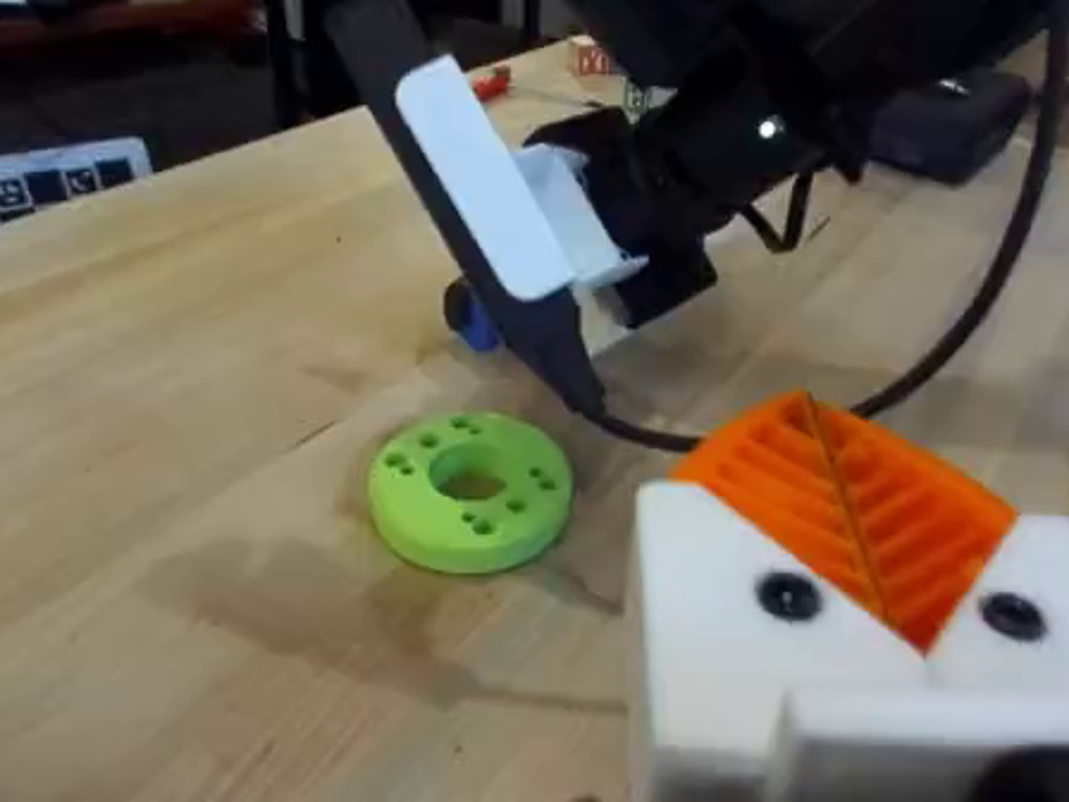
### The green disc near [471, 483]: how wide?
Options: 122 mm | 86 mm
86 mm

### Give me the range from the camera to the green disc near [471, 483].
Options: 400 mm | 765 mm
400 mm

